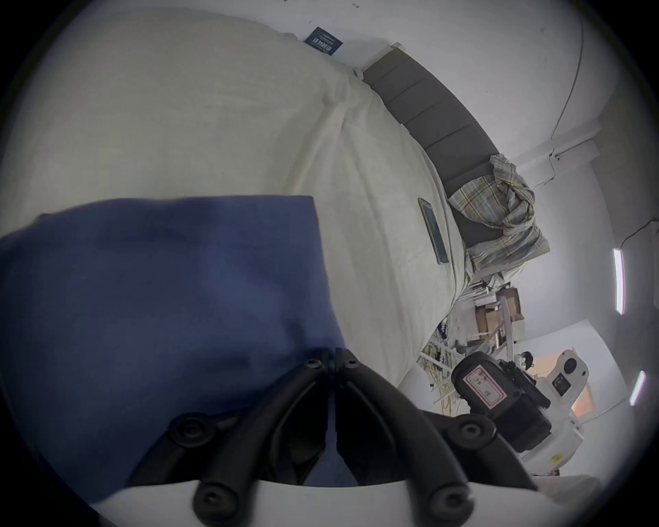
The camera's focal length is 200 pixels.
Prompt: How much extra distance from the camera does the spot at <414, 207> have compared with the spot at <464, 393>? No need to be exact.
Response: 11 inches

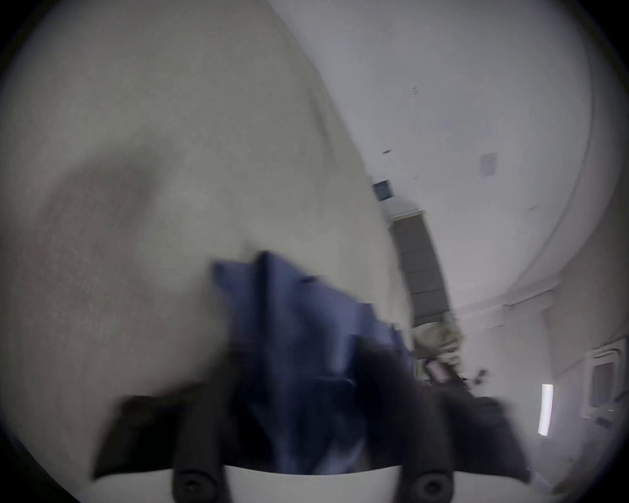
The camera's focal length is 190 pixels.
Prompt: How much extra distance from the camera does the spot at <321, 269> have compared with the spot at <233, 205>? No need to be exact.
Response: 4 inches

